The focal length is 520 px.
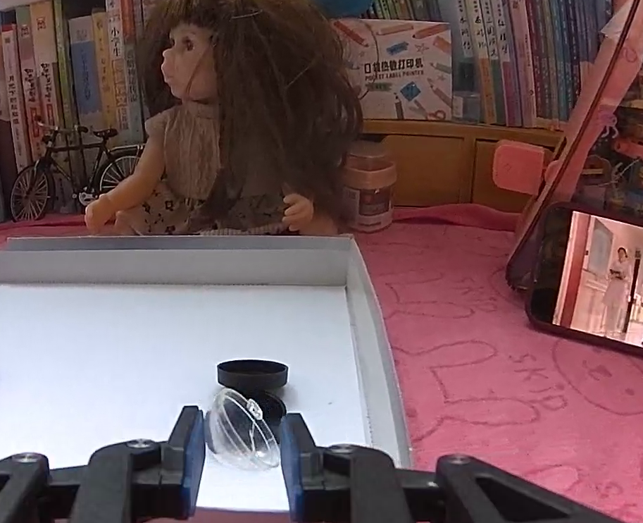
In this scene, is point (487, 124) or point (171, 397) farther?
point (487, 124)

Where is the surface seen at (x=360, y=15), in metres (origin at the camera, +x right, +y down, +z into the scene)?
(0.045, -0.239, 0.474)

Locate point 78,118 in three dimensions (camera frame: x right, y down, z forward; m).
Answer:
(-0.248, -0.154, 0.493)

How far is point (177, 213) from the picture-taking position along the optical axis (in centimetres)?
41.7

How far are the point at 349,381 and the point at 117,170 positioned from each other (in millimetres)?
351

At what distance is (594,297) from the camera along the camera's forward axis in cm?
29.7

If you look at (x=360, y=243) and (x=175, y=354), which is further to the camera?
(x=360, y=243)

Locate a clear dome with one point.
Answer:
[243, 429]

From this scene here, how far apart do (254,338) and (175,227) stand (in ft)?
0.541

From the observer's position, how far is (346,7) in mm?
460

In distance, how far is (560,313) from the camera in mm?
305

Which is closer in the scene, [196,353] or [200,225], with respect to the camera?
[196,353]

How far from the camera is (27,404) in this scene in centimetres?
21.9

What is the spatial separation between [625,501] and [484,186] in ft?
1.193

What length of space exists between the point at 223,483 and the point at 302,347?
10.5cm

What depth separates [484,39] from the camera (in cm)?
47.4

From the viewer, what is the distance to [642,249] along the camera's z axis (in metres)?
0.288

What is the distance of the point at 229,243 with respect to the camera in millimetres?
346
